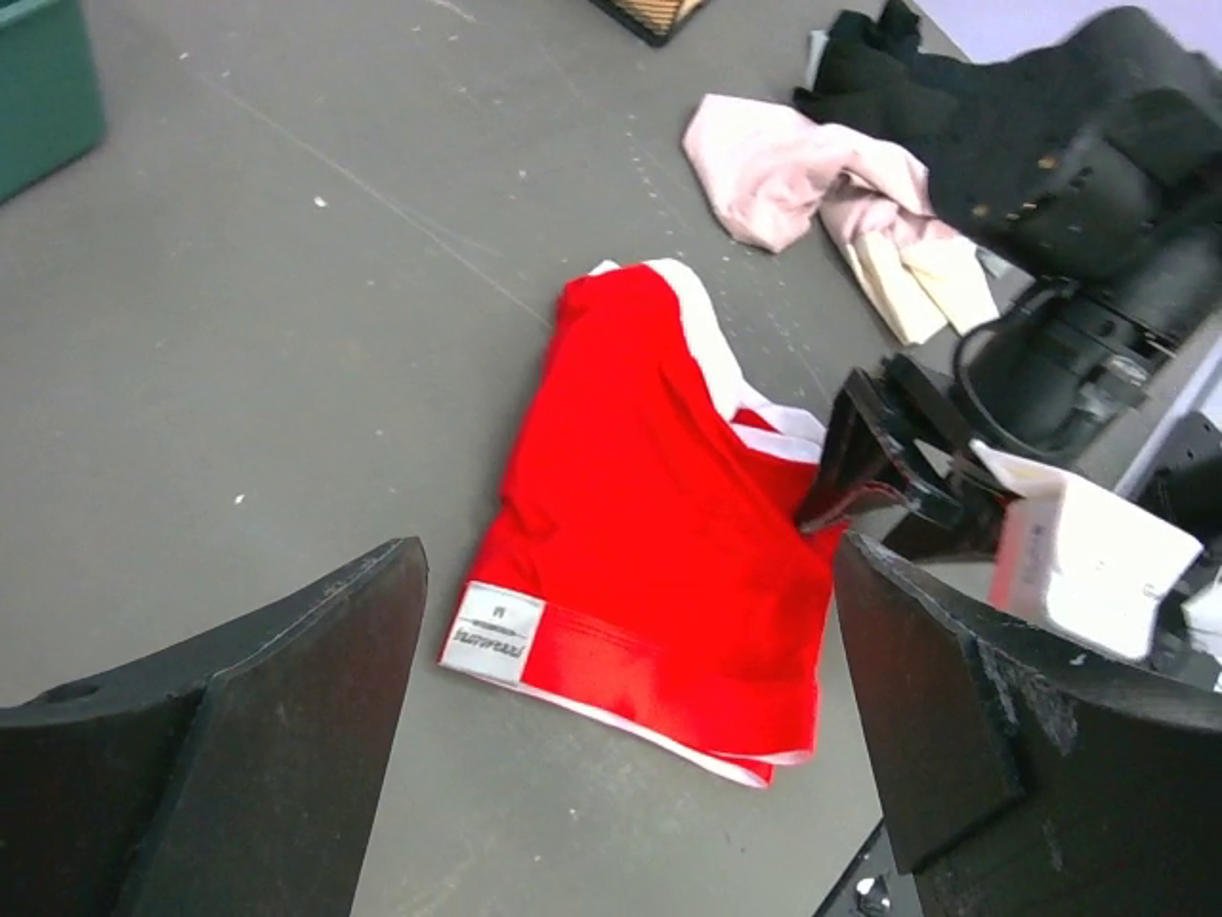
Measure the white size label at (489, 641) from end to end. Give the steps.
Real size ≈ 3.4 cm
Edges: (478, 675), (506, 591)
Apparent size = √((506 - 478)² + (675 - 591)²) = 89 px
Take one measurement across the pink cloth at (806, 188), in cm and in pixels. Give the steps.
Real size ≈ 19.4 cm
Edges: (685, 148), (955, 238)
Apparent size = √((955 - 685)² + (238 - 148)²) = 285 px
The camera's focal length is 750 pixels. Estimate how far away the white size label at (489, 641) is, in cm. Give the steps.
Depth = focal length × real size / apparent size = 750 × 3.4 / 89 = 28.7 cm
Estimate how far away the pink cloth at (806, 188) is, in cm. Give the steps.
Depth = focal length × real size / apparent size = 750 × 19.4 / 285 = 51.1 cm
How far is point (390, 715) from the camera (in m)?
0.128
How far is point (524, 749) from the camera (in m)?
0.302
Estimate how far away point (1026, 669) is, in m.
0.080
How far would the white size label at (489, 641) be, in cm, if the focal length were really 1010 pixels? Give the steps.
Depth = focal length × real size / apparent size = 1010 × 3.4 / 89 = 38.6 cm
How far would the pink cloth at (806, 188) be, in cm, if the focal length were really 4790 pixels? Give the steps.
Depth = focal length × real size / apparent size = 4790 × 19.4 / 285 = 326.1 cm
